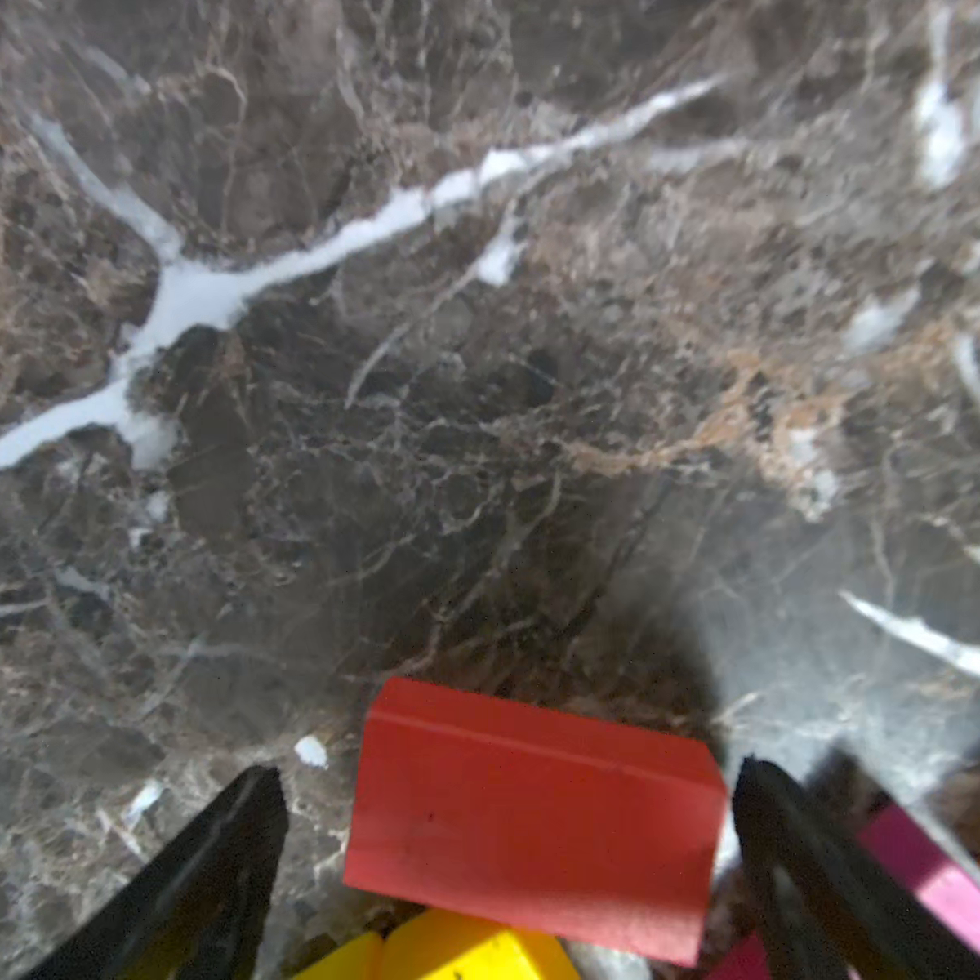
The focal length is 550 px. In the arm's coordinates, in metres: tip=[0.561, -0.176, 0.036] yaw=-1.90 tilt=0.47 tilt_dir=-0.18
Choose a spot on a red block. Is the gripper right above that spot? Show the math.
Red block: at (532, 818)
Spot straight below the gripper: (501, 786)
Error right in the picture ≈ 0.006 m
Error up in the picture ≈ -0.003 m
Picture right, in the arm's axes = (cos(yaw), sin(yaw)) = (cos(-1.90), sin(-1.90)) = (-0.323, -0.946)
Picture up, in the arm's axes = (-sin(yaw), cos(yaw)) = (0.946, -0.323)
Move = error right × picture right + error up × picture up = 0.006 × (-0.323, -0.946) + (-0.003) × (0.946, -0.323) = (-0.005, -0.005) m
Target = tip + move = (0.561, -0.176) + (-0.005, -0.005) = (0.556, -0.181) m
Distance to move = √((-0.005)² + (-0.005)²) = 0.007 m
Lined up (within 0.02 m)? 0.007 < 0.02, so yes
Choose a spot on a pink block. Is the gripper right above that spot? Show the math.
Pink block: at (935, 881)
Spot straight below the gripper: (501, 786)
Error right in the picture ≈ 0.069 m
Error up in the picture ≈ -0.009 m
Picture right, in the arm's axes = (cos(yaw), sin(yaw)) = (cos(-1.90), sin(-1.90)) = (-0.323, -0.946)
Picture up, in the arm's axes = (-sin(yaw), cos(yaw)) = (0.946, -0.323)
Move = error right × picture right + error up × picture up = 0.069 × (-0.323, -0.946) + (-0.009) × (0.946, -0.323) = (-0.031, -0.062) m
Target = tip + move = (0.561, -0.176) + (-0.031, -0.062) = (0.530, -0.238) m
Distance to move = √((-0.031)² + (-0.062)²) = 0.069 m
Lined up (within 0.02 m)? 0.069 ≥ 0.02, so no
